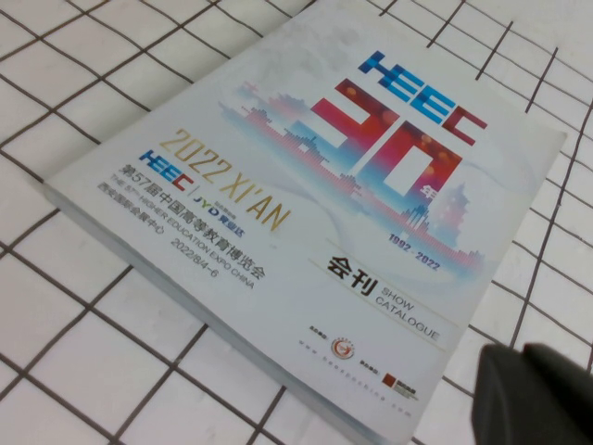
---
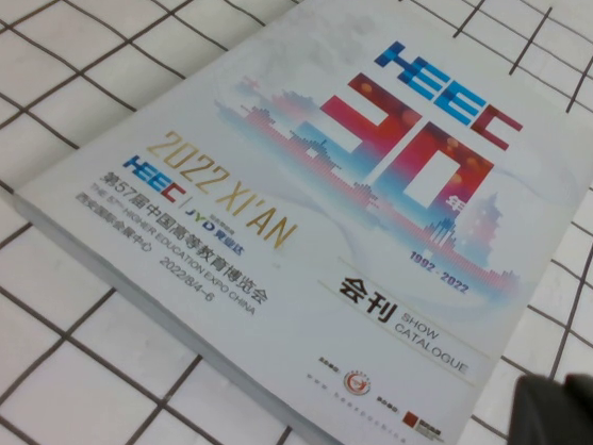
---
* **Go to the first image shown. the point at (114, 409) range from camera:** 24.5 cm
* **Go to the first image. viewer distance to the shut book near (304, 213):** 31.3 cm
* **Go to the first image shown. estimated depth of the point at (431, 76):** 42.2 cm
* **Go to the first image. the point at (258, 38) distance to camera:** 40.9 cm
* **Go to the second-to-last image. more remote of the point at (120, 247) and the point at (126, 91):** the point at (126, 91)
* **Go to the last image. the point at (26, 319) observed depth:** 26.4 cm
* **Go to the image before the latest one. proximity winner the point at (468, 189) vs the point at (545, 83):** the point at (468, 189)
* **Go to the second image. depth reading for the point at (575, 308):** 35.4 cm
